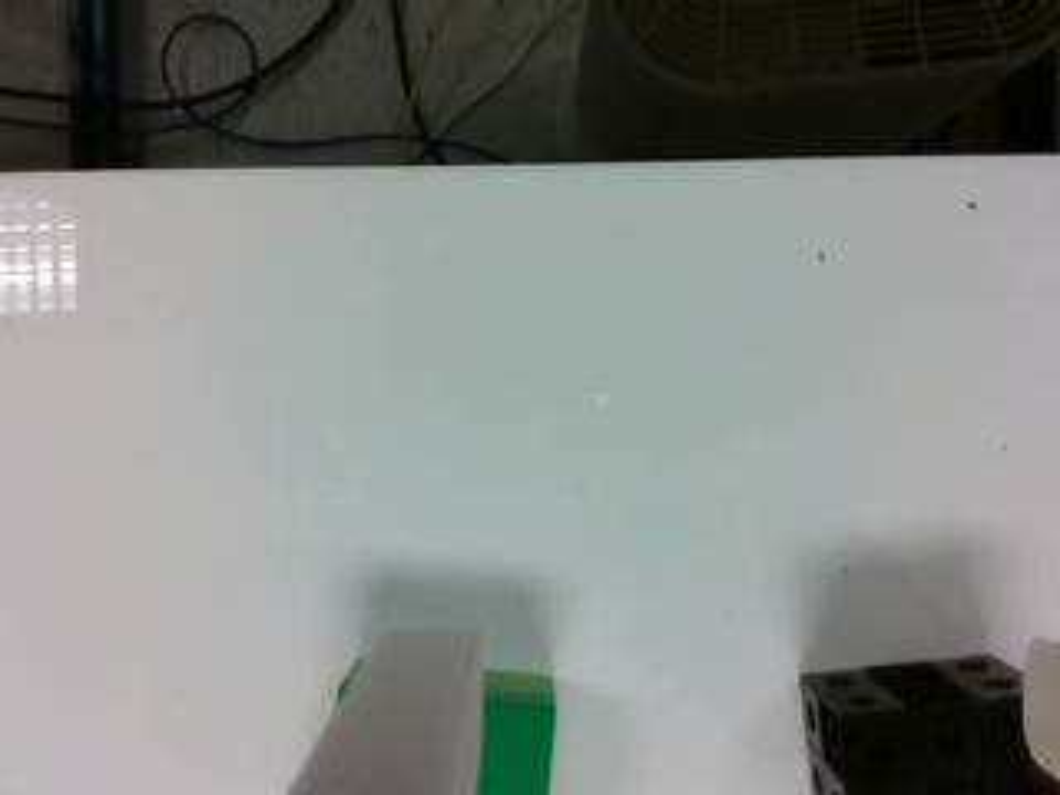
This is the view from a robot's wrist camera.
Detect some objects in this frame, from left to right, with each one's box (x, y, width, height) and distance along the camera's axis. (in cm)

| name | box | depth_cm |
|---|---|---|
| black cable | [0, 0, 344, 113] | 122.1 |
| green block | [338, 659, 218, 136] | 27.6 |
| black block with holes | [802, 656, 258, 139] | 26.6 |

